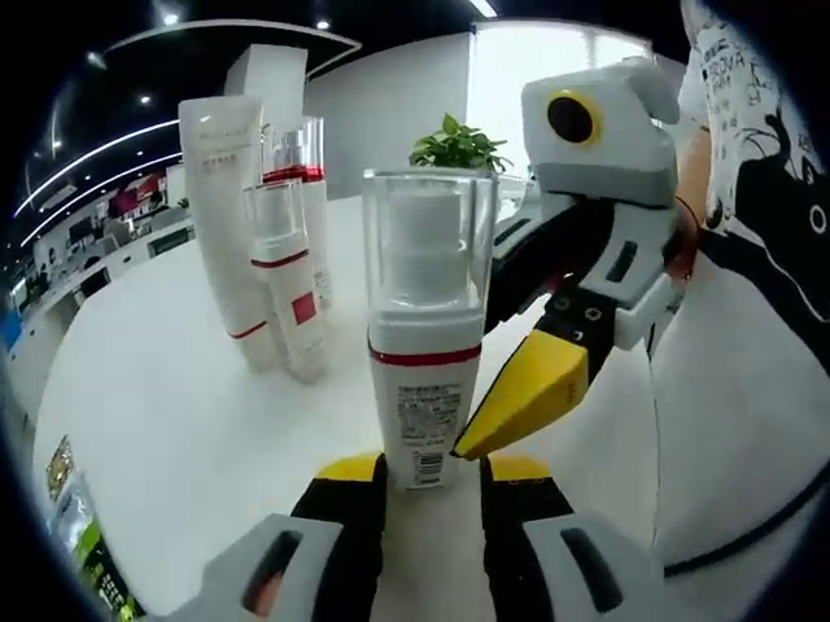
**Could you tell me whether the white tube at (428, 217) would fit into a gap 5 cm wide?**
Yes

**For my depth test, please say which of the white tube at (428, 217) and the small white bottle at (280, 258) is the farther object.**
The small white bottle

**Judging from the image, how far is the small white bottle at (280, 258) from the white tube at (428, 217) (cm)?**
About 10.5 cm

